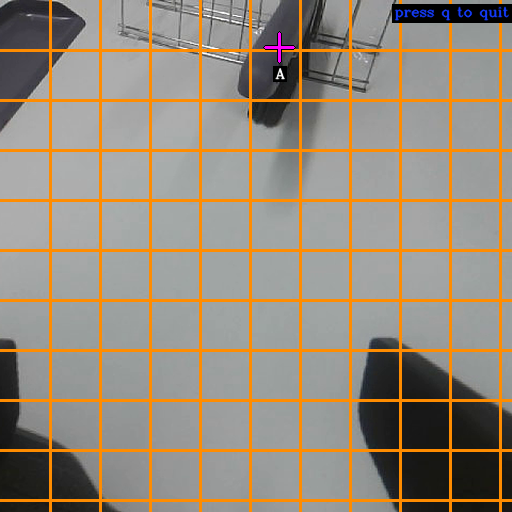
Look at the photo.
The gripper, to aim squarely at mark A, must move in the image up.
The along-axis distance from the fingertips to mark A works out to 34 centimetres.
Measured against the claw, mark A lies right.
